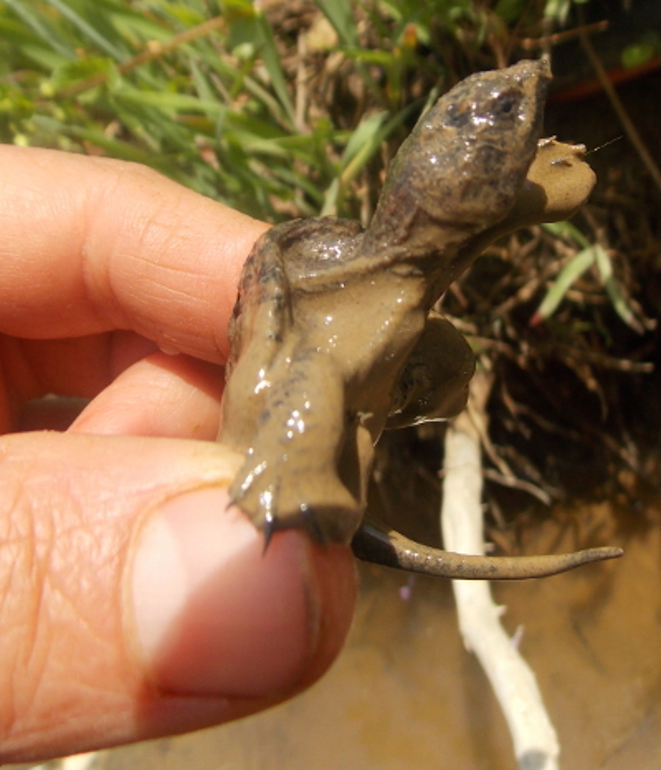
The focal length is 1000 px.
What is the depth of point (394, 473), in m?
0.20
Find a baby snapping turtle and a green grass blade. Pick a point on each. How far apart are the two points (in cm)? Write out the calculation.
Baby snapping turtle: pixel (379, 319), depth ≈ 9.7 cm
Green grass blade: pixel (564, 283), depth ≈ 15.1 cm
Gap in the image plane ≈ 3.2 cm
Depth gap = 15.1 - 9.7 = 5.4 cm
Distance = √(gap in the image plane² + depth gap²) = √(3.2² + 5.4²) = 6.3 cm
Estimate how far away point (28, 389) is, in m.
0.17
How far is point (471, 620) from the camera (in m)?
0.15
